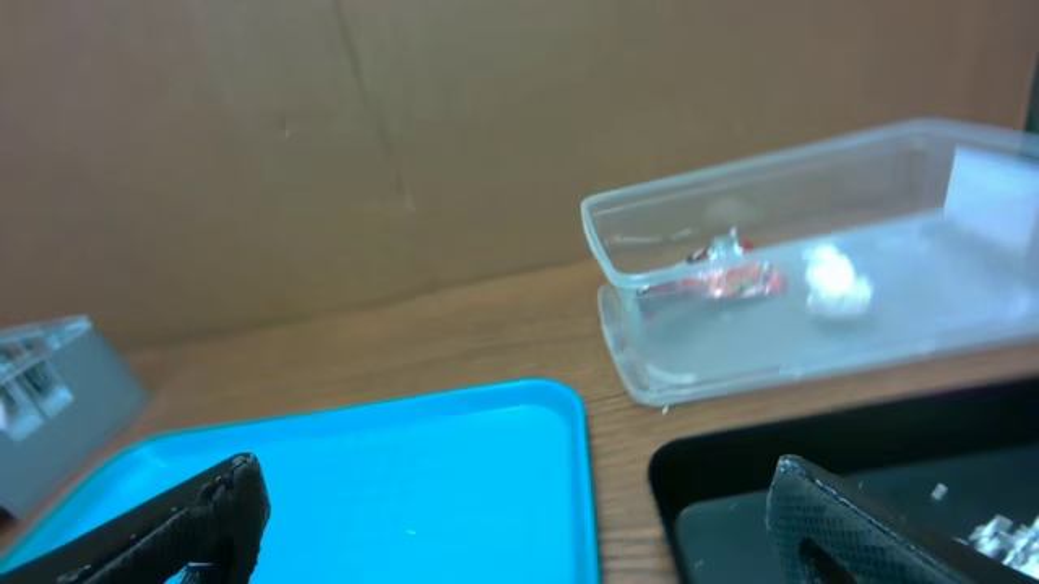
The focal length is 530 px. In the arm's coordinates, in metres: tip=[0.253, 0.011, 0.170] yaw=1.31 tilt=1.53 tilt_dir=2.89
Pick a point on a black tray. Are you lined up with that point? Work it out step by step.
Black tray: pixel (953, 438)
Spot straight below the gripper: below the picture
Error right in the picture: about 0.197 m
Error up in the picture: about 0.144 m
Picture right, in the arm's axes = (cos(yaw), sin(yaw)) = (cos(1.31), sin(1.31)) = (0.258, 0.966)
Picture up, in the arm's axes = (-sin(yaw), cos(yaw)) = (-0.966, 0.258)
Move = error right * picture right + error up * picture up = 0.197 * (0.258, 0.966) + 0.144 * (-0.966, 0.258) = (-0.088, 0.227) m
Goal = tip + move = (0.253, 0.011) + (-0.088, 0.227) = (0.165, 0.238) m
Length of the move = sqrt((-0.088)^2 + 0.227^2) = 0.243 m
Lined up (within 0.02 m)? 0.243 >= 0.02, so no
